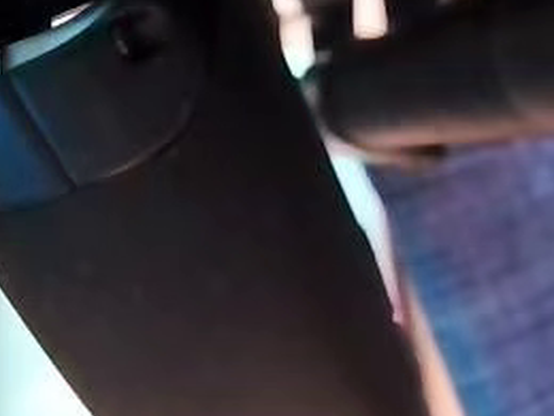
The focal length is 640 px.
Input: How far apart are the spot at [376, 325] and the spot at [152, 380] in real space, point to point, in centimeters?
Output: 2.3 centimeters
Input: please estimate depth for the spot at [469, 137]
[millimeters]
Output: 108 millimeters
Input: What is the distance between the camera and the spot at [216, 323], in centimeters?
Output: 6.3 centimeters
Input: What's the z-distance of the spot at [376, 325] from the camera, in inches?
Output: 2.7 inches
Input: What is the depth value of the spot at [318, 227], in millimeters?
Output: 61 millimeters
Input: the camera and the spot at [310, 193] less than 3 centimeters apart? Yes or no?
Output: no
